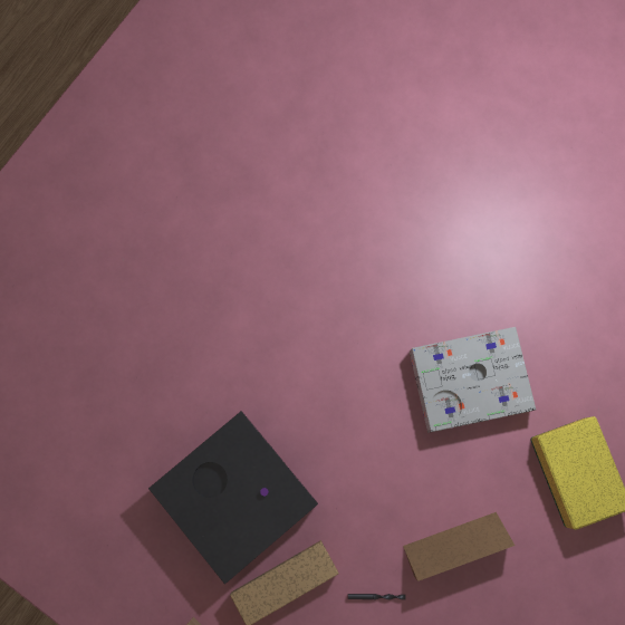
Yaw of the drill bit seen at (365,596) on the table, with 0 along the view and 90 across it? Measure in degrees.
90 degrees
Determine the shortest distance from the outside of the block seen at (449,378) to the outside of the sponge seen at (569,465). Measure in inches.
1 inch
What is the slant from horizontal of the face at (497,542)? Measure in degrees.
47 degrees
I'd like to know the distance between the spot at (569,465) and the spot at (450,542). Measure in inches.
6 inches
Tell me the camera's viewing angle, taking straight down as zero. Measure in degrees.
10 degrees
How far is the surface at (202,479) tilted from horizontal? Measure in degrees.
0 degrees
